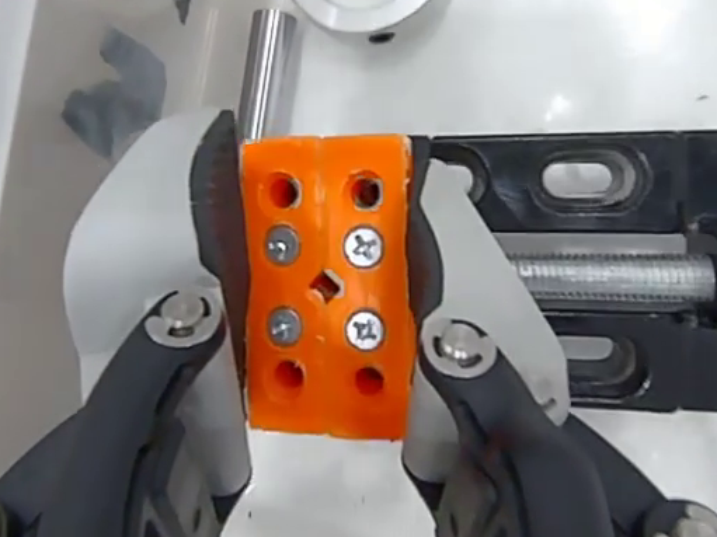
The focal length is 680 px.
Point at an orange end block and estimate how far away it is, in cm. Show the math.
Position in the image: (330, 328)
Edges: (327, 138), (333, 435)
Span in pixels = sqrt((333 - 327)^2 + (435 - 138)^2) = 297 px
Real span ≈ 5.5 cm
Depth = focal length * real span / span in pixels = 680 * 5.5 / 297 = 12.6 cm
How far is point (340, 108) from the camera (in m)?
0.199
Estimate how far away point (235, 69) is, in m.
0.203
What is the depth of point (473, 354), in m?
0.089
